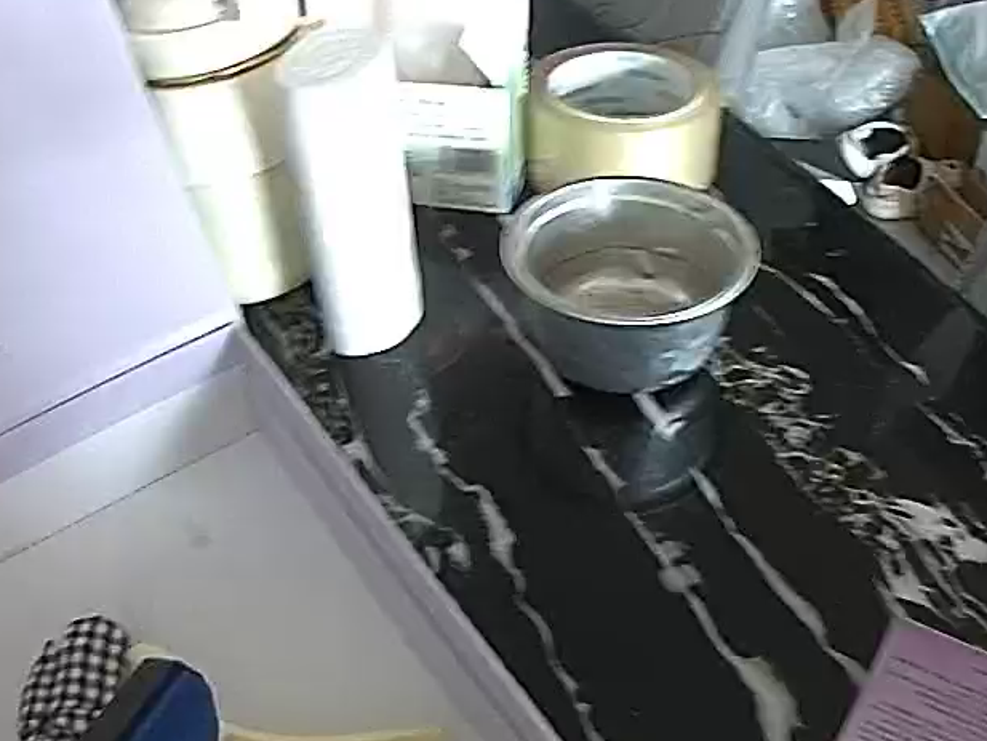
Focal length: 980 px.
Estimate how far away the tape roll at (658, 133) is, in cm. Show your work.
True span: about 9.7 cm
Edge pixels: (529, 120), (722, 114)
Span in the image = sqrt((722 - 529)^2 + (120 - 114)^2) = 193 px
Distance = focal length * true span / span in the image = 980 * 9.7 / 193 = 49.3 cm
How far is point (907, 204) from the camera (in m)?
1.755
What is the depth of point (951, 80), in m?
1.676
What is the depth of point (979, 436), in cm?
38.8
